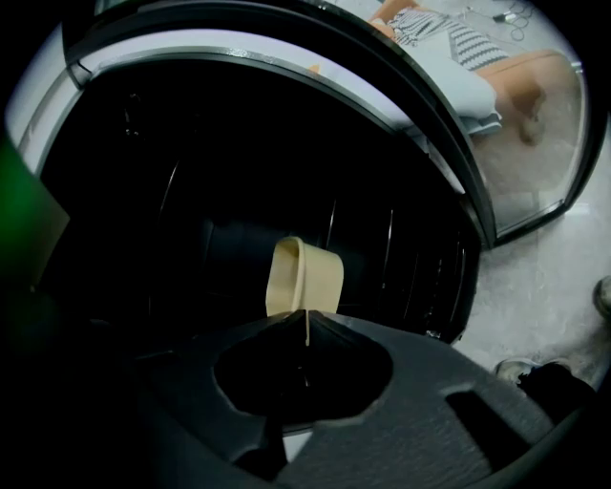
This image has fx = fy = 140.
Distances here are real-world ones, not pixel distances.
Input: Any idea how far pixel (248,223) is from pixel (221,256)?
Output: approximately 10.7 centimetres
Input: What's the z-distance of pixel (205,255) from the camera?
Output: approximately 32.0 centimetres
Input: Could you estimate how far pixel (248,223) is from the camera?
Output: approximately 34.8 centimetres
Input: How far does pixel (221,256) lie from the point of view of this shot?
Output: approximately 33.2 centimetres
